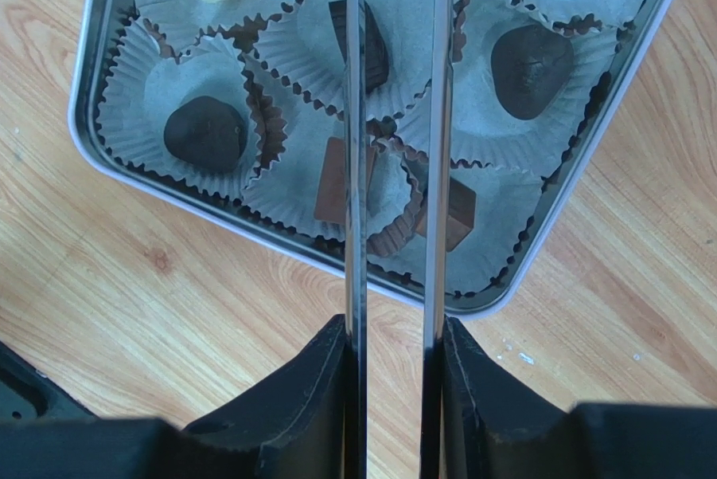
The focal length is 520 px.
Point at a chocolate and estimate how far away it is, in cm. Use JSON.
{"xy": [531, 54], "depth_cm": 19.3}
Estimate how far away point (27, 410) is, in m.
0.305
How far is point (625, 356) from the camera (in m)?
0.257
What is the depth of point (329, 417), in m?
0.094
